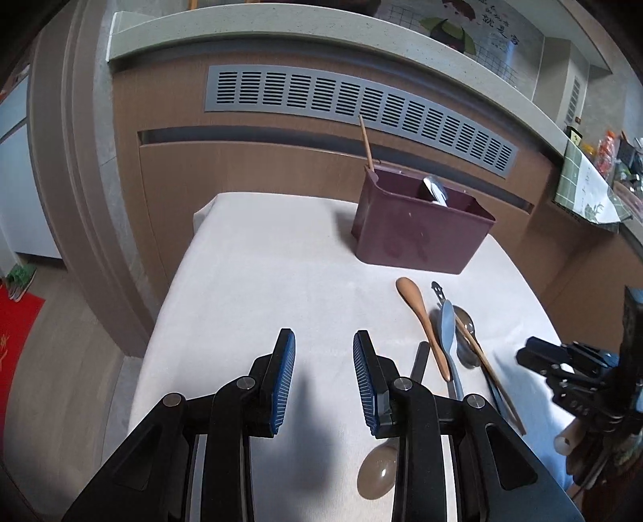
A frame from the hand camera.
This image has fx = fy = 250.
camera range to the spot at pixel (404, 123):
33.8 cm
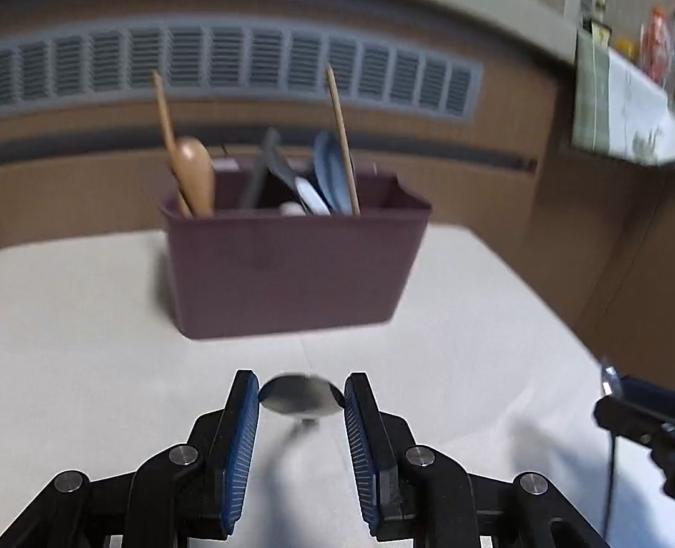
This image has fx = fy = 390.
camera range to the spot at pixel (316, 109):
36.5 cm
